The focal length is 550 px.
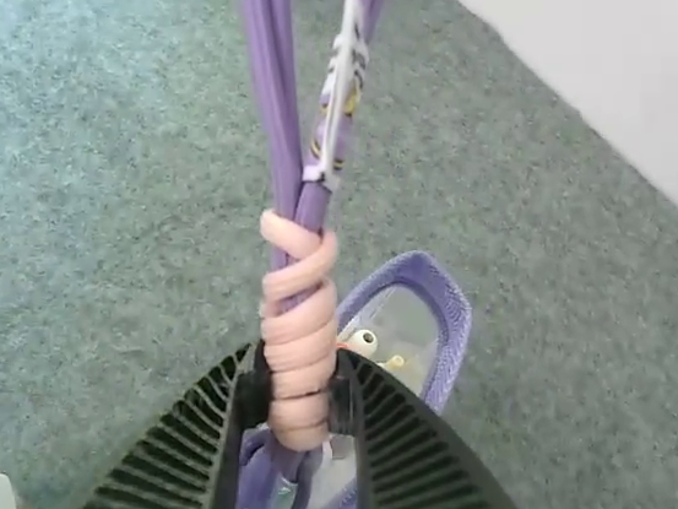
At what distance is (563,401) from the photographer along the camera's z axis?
37.0cm

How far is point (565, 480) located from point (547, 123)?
0.927 ft

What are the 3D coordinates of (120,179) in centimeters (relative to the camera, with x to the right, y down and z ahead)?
(-15.2, -5.2, 38.9)

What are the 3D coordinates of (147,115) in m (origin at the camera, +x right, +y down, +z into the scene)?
(-0.141, -0.102, 0.413)

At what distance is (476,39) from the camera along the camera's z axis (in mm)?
498

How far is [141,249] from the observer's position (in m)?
0.370

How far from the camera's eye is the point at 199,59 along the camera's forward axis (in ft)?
1.454

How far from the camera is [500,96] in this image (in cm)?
47.5

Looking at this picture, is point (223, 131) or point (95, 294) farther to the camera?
point (223, 131)

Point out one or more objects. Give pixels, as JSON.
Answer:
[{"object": "pink coiled cord", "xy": [296, 331]}]

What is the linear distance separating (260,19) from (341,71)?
19mm

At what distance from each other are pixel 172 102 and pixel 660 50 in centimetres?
36.0

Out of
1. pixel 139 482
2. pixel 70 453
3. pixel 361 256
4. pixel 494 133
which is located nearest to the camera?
pixel 139 482

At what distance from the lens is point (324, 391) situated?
116 millimetres

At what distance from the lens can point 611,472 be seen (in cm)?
35.5

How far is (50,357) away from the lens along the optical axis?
0.333m

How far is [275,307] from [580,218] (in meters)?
0.381

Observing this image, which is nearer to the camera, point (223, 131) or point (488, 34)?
point (223, 131)
